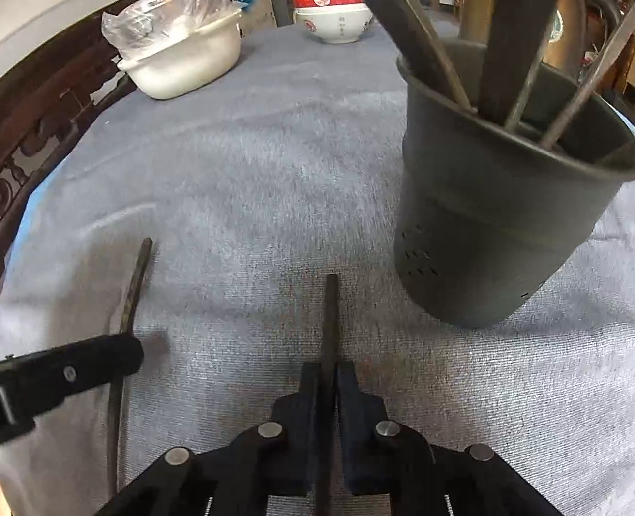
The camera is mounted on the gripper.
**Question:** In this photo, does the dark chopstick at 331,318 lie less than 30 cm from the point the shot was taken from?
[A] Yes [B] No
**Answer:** [A]

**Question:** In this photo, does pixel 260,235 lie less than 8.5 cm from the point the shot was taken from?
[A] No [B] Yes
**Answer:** [A]

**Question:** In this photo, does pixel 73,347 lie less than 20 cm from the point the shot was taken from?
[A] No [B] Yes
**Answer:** [B]

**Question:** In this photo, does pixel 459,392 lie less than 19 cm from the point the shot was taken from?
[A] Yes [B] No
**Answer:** [A]

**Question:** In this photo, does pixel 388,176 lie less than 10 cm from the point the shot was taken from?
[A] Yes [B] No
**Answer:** [B]

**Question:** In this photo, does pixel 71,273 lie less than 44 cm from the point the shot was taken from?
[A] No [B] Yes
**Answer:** [B]

